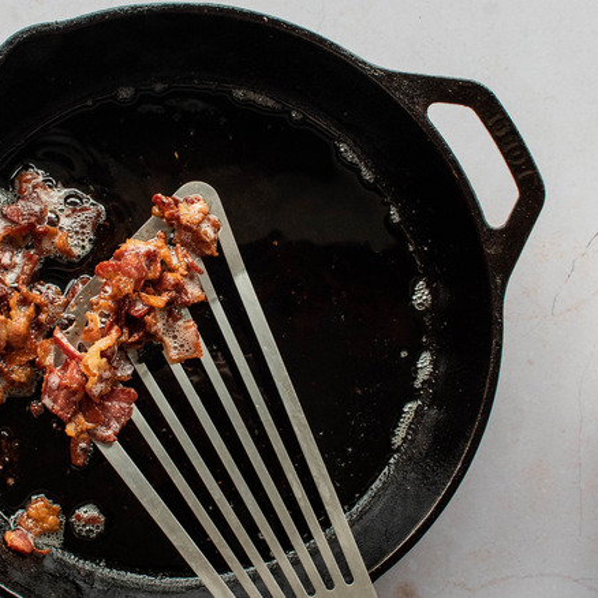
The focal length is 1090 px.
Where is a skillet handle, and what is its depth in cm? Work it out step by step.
Position in the image: (505, 145)
Edges: (437, 77), (524, 243)
Apparent span = √((524 − 437)² + (243 − 77)²) = 187 px
True span ≈ 8.3 cm
Distance from the camera = focal length × true span / apparent span = 1090 × 8.3 / 187 = 48.4 cm
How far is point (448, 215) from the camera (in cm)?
52.1
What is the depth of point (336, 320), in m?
0.524
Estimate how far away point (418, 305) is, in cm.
53.2
